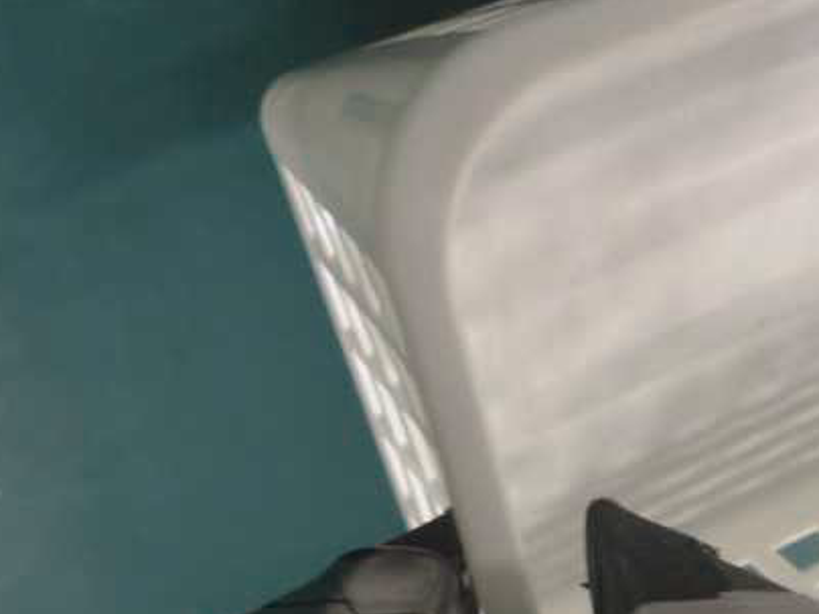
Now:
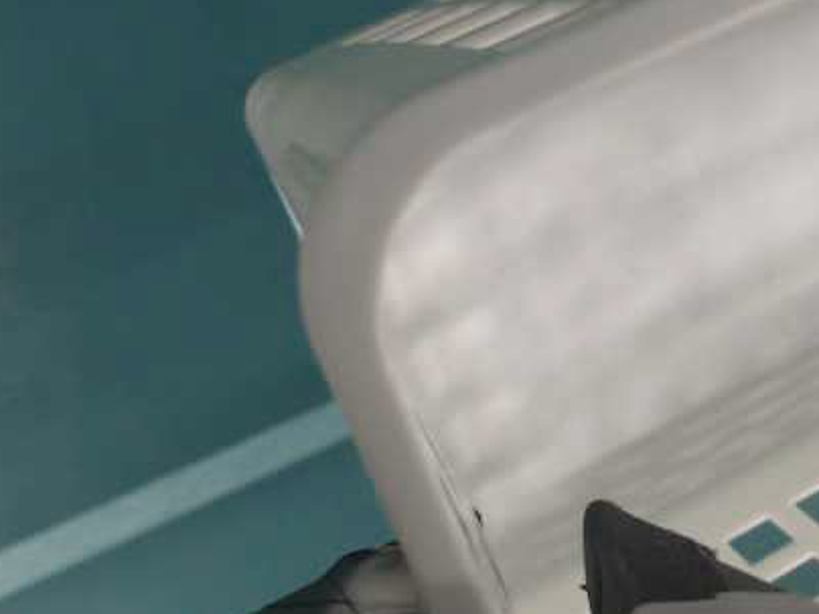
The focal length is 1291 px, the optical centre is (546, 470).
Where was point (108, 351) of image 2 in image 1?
[124, 510]
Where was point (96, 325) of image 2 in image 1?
[107, 473]
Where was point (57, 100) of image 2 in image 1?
[57, 147]
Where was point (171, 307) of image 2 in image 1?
[216, 445]
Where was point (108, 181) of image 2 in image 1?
[130, 267]
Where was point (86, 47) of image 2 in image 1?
[102, 69]
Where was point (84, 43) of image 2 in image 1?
[99, 62]
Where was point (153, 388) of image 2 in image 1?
[186, 558]
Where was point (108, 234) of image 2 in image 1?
[128, 343]
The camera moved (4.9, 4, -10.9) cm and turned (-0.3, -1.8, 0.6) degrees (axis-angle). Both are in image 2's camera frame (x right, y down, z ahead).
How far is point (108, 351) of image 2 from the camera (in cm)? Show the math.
Same point in image 1: (124, 510)
Lens distortion: small
Without the rotation = (124, 510) rotated by (0.3, 1.8, -0.6) degrees = (169, 507)
Disparity in y = 507 − 351 = 156 px
Pixels from centre = 507 − 470 = 37 px
Depth = (focal length × move down − pixels from centre × move ahead) / disparity = (1291 × 4 − 37 × (-10.9)) / 156 = (5164 − (-403.3)) / 156 = 5567.3 / 156 = 35.7 cm
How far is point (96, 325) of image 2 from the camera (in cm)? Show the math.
Same point in image 1: (107, 473)
Lens distortion: small
Without the rotation = (107, 473) rotated by (0.3, 1.8, -0.6) degrees = (152, 471)
Disparity in y = 471 − 325 = 146 px
Pixels from centre = 471 − 470 = 1 px
Depth = (focal length × move down − pixels from centre × move ahead) / disparity = (1291 × 4 − 1 × (-10.9)) / 146 = (5164 − (-10.9)) / 146 = 5174.9 / 146 = 35.4 cm
